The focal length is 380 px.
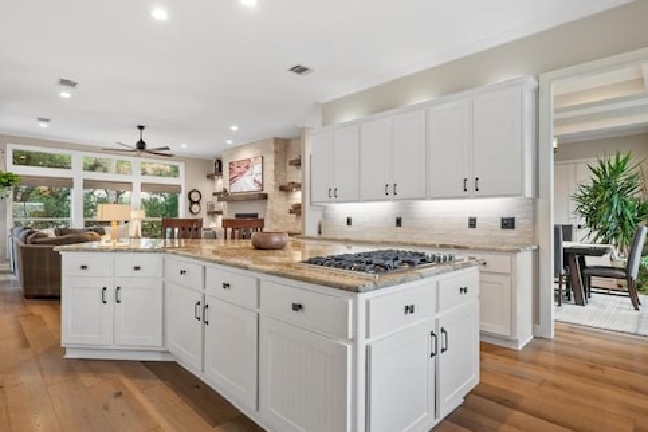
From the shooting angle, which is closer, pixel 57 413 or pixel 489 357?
pixel 57 413

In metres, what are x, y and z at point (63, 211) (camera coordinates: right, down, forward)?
(-5.97, -0.10, 8.16)

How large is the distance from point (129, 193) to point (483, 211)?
845 cm

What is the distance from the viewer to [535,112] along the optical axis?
3.57 metres

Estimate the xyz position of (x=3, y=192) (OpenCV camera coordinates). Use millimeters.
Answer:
(-6406, -466, 7027)

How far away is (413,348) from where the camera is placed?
1.74m

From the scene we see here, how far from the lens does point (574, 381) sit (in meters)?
2.65

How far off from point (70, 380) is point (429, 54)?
4.35 metres

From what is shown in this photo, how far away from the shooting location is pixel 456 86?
13.4ft

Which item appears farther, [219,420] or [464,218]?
[464,218]

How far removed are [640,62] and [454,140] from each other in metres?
1.43

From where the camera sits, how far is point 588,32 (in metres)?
3.34

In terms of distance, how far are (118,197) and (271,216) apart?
160 inches

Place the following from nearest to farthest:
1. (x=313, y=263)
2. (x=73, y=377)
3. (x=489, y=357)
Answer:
1. (x=313, y=263)
2. (x=73, y=377)
3. (x=489, y=357)

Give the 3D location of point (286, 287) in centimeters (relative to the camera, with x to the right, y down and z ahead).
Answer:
(-17, 32, 168)

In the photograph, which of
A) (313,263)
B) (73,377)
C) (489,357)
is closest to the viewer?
(313,263)

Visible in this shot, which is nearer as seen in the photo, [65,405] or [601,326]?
[65,405]

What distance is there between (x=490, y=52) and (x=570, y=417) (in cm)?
323

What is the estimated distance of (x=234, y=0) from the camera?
299 cm

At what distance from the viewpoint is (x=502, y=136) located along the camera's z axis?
140 inches

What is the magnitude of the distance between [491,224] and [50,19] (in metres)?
4.51

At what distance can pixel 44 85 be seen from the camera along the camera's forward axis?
470 centimetres

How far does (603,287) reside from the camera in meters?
6.03
